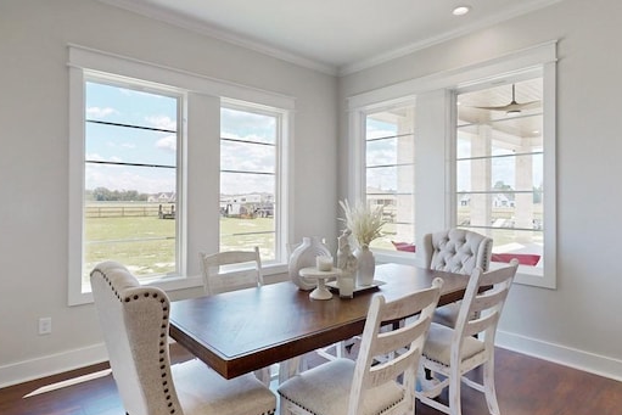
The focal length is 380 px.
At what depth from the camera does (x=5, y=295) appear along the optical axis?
2744mm

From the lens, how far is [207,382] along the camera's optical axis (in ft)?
5.31

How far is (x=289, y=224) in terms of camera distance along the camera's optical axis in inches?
169

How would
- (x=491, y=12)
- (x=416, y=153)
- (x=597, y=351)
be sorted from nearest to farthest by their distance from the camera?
(x=597, y=351), (x=491, y=12), (x=416, y=153)

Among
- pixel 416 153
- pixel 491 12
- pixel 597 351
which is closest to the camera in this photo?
pixel 597 351

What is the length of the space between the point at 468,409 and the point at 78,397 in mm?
2491

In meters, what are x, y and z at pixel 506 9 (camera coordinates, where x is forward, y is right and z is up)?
(3.15, 1.67, 1.68)

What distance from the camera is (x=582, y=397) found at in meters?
2.32

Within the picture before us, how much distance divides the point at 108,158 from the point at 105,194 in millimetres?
297

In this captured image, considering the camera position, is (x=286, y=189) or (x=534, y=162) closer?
(x=534, y=162)

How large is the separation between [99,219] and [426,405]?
287 cm

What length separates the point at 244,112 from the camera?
4095 millimetres

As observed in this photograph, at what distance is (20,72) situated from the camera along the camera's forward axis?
2.80 meters

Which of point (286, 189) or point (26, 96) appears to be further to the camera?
point (286, 189)

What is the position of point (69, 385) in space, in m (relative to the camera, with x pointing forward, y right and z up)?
(2.68, -1.67, -1.24)

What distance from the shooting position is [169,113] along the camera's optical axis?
359cm

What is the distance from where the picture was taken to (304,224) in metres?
4.45

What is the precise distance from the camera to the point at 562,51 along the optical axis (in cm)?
290

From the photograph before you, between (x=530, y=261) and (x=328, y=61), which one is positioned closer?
(x=530, y=261)

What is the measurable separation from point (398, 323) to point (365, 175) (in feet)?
7.73

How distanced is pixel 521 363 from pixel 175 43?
401 cm

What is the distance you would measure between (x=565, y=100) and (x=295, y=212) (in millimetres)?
2786

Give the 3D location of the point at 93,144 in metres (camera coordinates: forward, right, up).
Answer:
(3.19, -1.76, 0.51)
